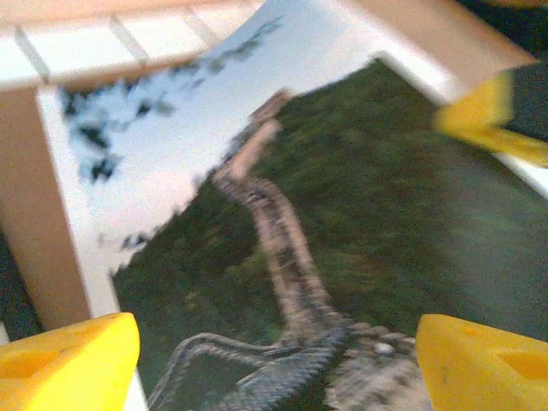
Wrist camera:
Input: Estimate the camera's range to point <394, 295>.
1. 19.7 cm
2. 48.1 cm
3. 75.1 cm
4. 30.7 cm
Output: 1.
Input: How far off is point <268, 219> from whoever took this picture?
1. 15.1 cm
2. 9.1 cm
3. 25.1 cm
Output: 3.
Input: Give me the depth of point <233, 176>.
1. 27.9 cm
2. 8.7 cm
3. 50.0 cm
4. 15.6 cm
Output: 1.
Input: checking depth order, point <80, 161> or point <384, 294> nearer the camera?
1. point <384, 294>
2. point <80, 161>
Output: 1.
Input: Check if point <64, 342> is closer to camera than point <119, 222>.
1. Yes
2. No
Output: 1.
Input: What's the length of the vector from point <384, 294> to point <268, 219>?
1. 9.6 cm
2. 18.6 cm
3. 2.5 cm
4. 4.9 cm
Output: 1.
